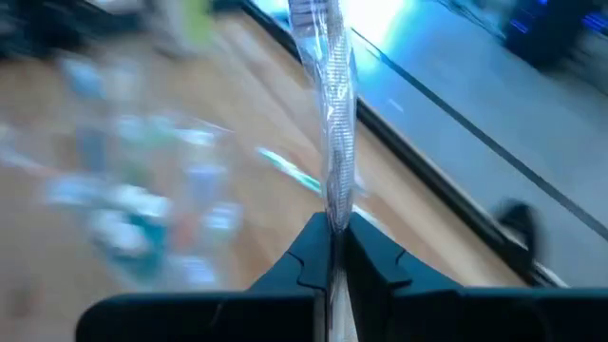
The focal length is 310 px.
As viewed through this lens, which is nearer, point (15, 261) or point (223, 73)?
point (15, 261)

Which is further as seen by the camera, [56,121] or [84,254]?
[56,121]

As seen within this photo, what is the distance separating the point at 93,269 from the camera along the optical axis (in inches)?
12.69

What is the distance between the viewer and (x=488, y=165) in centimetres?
177.7

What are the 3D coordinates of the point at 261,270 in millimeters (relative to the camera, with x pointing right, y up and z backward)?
(-54, -111, -342)

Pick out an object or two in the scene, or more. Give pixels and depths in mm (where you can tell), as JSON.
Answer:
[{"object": "clear-wrapped toothbrush", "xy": [331, 113]}, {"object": "toothbrushing station", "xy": [142, 205], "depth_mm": 371}]

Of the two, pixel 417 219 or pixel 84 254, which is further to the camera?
pixel 417 219

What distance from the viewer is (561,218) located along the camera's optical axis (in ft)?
5.27

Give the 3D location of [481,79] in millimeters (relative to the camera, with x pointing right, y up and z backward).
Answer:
(1277, 683, -2276)

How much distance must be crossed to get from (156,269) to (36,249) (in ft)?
0.43

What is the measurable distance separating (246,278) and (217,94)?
30.4cm

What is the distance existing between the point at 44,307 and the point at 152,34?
17.37 inches

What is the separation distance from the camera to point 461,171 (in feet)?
5.66

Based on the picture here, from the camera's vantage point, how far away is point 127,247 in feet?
1.11

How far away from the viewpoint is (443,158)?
69.56 inches

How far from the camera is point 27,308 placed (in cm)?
29.5

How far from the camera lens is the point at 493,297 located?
0.115 feet

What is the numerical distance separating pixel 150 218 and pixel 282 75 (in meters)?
0.33
